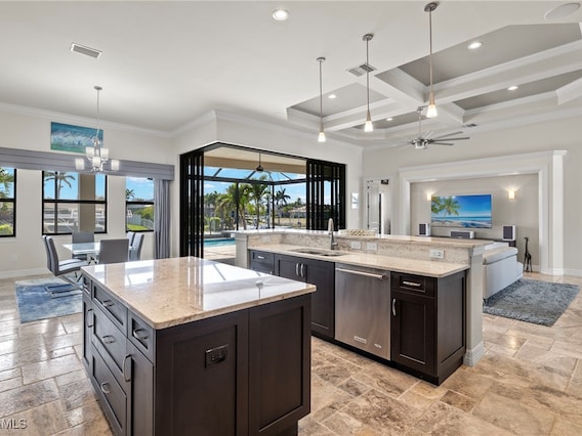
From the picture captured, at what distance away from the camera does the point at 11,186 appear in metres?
6.10

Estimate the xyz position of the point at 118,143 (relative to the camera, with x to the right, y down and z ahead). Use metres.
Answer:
(-3.57, -1.53, 6.52)

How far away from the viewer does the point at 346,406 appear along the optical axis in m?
2.16

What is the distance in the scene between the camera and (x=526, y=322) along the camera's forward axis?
12.5ft

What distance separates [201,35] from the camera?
10.7 ft

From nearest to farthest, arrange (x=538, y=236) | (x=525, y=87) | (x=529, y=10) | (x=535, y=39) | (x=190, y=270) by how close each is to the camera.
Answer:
(x=190, y=270)
(x=529, y=10)
(x=535, y=39)
(x=525, y=87)
(x=538, y=236)

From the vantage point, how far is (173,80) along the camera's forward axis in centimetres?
435

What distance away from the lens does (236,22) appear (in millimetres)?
3040

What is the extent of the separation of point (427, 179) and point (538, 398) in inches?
254

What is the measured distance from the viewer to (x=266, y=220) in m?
11.8

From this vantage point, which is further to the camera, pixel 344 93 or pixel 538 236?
pixel 538 236

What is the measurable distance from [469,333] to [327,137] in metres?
5.74

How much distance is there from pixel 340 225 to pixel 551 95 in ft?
16.0

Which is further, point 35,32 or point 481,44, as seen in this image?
point 481,44

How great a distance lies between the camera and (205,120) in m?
5.89

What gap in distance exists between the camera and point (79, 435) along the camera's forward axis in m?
1.84

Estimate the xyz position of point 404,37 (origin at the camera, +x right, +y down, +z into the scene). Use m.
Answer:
(1.16, -1.86, 3.32)

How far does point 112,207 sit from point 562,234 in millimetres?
9457

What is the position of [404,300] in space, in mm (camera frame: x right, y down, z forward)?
(901, 658, 2568)

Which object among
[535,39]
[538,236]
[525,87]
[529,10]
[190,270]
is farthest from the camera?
[538,236]

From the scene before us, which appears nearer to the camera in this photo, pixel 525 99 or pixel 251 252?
pixel 251 252

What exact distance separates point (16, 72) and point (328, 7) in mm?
4087

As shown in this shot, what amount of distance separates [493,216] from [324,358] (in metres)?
6.65
